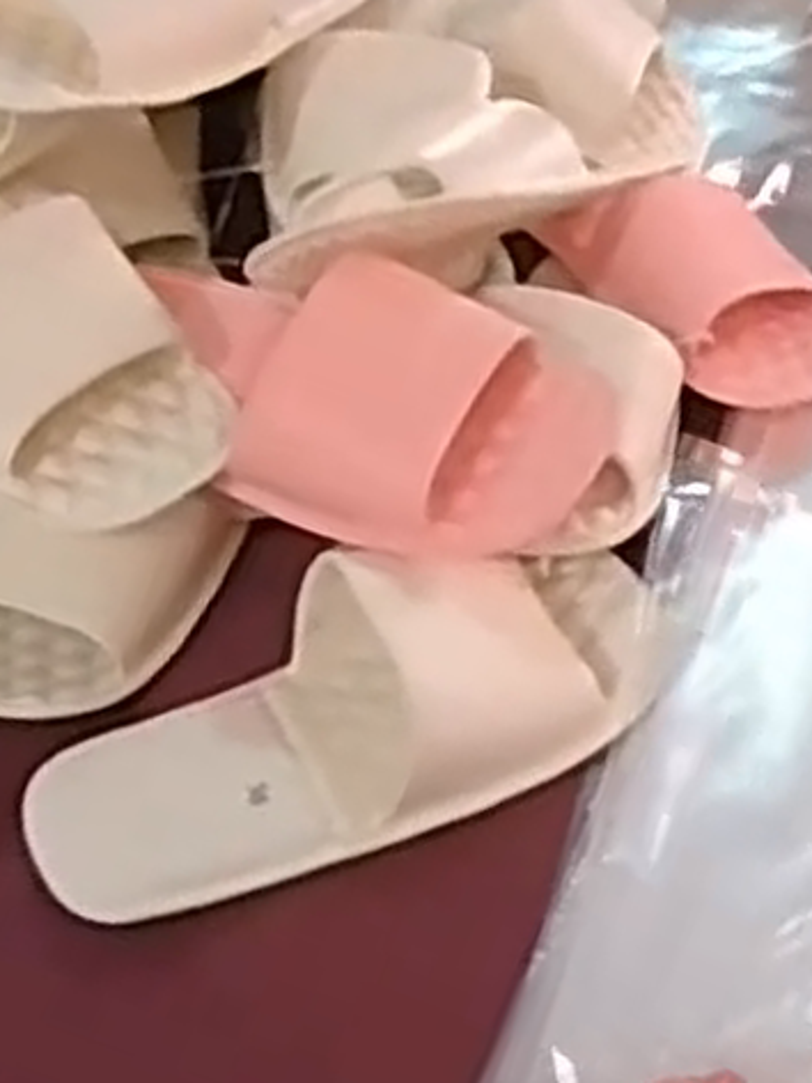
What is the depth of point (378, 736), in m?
0.571
